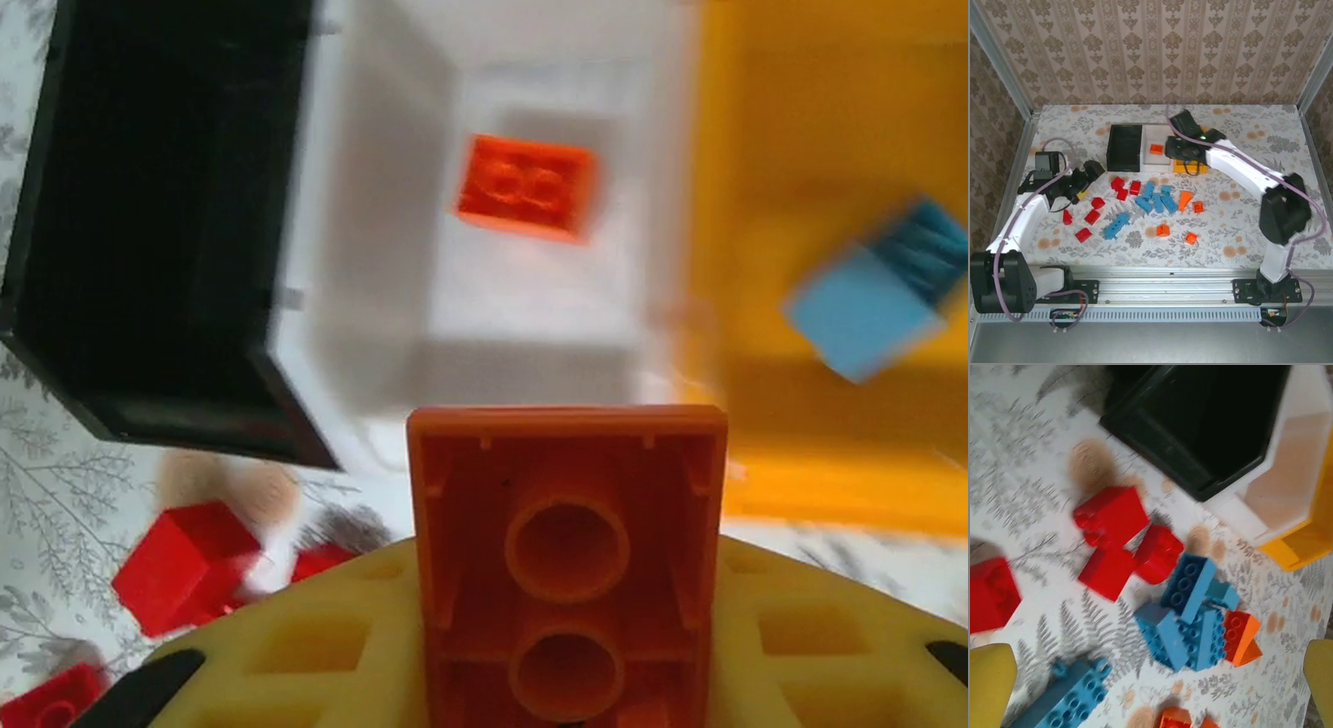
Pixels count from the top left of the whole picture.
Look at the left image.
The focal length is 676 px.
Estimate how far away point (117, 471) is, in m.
0.311
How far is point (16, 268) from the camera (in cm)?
24.0
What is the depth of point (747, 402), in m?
0.233
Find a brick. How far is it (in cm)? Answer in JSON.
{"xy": [527, 188], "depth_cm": 24.7}
